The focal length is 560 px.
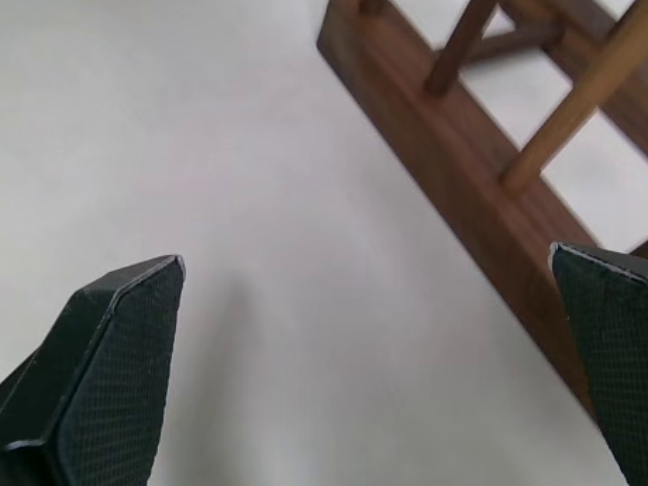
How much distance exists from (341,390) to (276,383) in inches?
0.62

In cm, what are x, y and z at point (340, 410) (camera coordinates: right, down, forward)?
(0.4, 3.9, 13.1)

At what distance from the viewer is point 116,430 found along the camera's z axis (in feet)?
0.230

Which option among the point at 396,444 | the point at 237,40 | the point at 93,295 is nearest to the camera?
the point at 93,295

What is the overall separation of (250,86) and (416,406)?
0.111m

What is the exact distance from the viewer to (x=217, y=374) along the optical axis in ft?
0.421

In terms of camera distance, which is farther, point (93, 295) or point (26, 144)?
point (26, 144)

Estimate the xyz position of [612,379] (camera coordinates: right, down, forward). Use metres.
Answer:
(0.044, 0.021, 0.084)

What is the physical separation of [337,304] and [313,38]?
10.7cm

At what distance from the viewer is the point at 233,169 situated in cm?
16.0

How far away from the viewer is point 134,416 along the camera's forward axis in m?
0.077

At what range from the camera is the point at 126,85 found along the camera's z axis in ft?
0.550

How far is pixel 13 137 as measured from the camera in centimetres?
15.1

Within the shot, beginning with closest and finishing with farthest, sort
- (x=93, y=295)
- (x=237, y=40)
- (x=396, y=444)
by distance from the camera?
1. (x=93, y=295)
2. (x=396, y=444)
3. (x=237, y=40)

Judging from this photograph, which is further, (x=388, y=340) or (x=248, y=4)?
(x=248, y=4)

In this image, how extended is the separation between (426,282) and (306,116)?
67 millimetres

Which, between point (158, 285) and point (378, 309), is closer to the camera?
point (158, 285)

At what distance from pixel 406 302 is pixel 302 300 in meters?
0.029

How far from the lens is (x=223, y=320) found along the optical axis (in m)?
0.135

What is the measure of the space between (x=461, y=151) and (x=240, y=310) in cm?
8.0

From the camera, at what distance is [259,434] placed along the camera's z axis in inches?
4.88

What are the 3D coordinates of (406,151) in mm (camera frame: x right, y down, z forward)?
(26, -29, 177)

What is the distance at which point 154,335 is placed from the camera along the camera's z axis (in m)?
0.086
